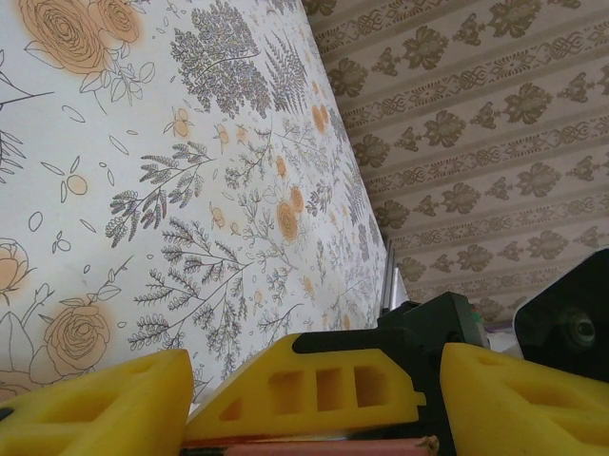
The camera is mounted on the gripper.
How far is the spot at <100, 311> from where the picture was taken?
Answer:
15.9 centimetres
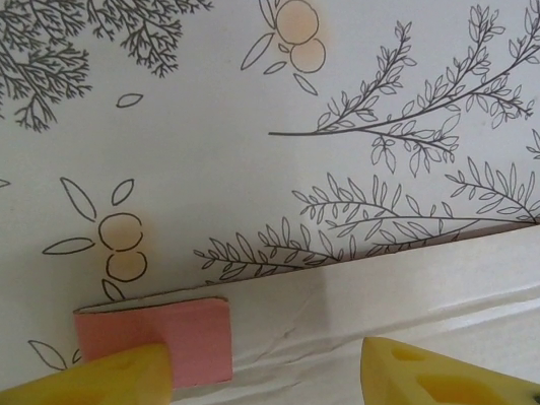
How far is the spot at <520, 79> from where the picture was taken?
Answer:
11.2 centimetres
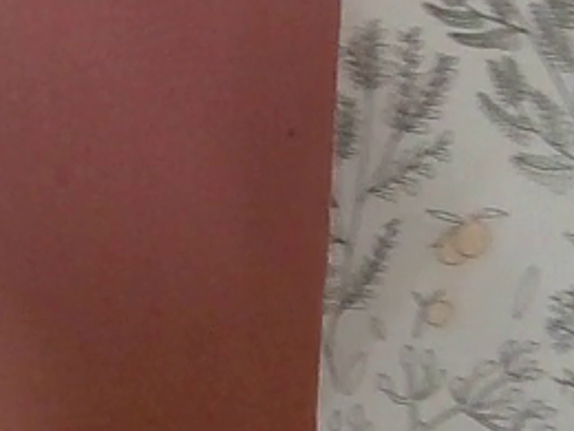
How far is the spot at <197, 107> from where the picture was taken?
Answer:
6.0 centimetres
